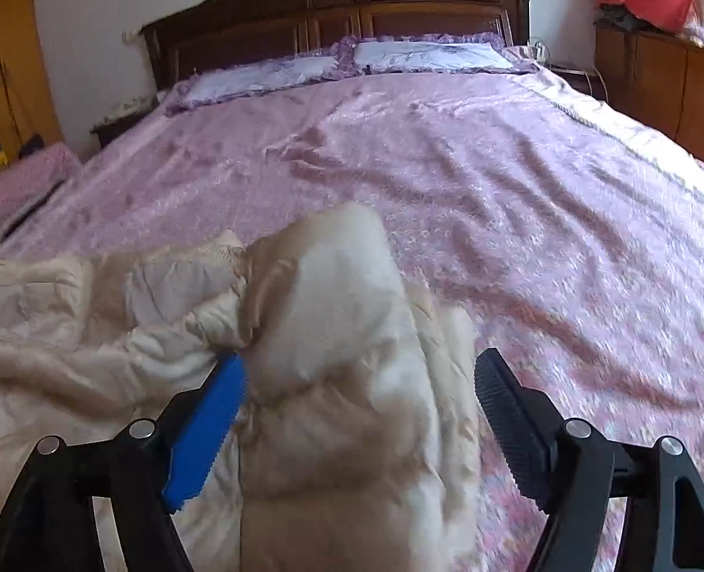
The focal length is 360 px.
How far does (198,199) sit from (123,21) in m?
1.904

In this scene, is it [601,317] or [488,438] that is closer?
[488,438]

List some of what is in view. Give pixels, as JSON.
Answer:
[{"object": "jacket", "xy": [146, 350]}]

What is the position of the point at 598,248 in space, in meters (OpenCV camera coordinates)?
(0.233, -0.032, 0.284)

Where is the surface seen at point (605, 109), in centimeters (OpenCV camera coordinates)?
(67.5, -45.7, 69.9)

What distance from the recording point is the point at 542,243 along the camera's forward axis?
0.986 feet

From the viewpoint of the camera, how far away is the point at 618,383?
0.183m

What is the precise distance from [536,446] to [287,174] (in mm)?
505

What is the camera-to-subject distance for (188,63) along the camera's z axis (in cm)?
146.4

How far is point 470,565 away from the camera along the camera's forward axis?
0.126 metres

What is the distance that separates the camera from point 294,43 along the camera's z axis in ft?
4.705

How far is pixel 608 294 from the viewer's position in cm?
24.0

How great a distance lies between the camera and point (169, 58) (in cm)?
145.7

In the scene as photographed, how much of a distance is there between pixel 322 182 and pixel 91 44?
2185mm

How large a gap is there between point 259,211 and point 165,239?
12.8 centimetres

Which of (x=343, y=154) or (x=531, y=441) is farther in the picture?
(x=343, y=154)

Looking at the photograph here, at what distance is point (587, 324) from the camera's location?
0.220 m

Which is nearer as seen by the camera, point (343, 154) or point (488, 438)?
point (488, 438)
